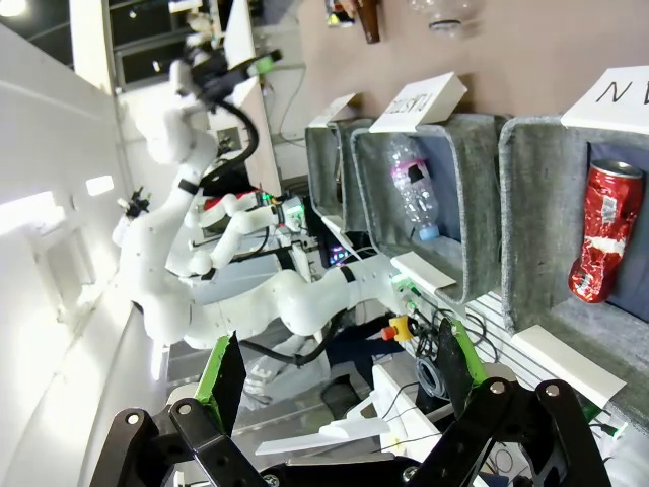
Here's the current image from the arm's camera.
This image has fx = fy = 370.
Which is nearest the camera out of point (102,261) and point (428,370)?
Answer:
Should be point (428,370).
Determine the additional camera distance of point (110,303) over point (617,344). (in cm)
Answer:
288.6 cm.
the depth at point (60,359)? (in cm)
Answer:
That's 198.1 cm.
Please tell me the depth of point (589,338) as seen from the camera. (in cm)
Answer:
The camera is 30.8 cm from point (589,338).
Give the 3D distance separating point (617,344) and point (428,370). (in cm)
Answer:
~74.2 cm
